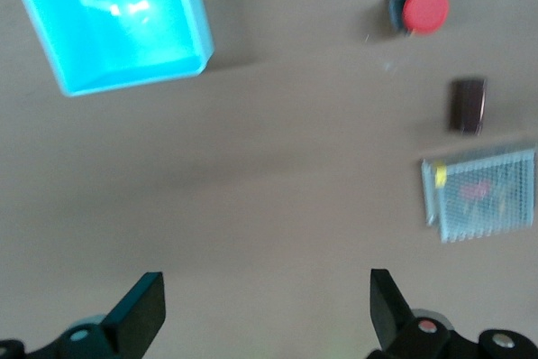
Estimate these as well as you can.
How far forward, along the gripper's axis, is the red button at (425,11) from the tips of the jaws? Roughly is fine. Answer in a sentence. Counting only the direction the gripper points, the red button at (425,11) is ahead of the jaw tips by 0.15m.
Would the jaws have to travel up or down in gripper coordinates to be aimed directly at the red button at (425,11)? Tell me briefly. Move the gripper up.
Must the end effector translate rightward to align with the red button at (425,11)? yes
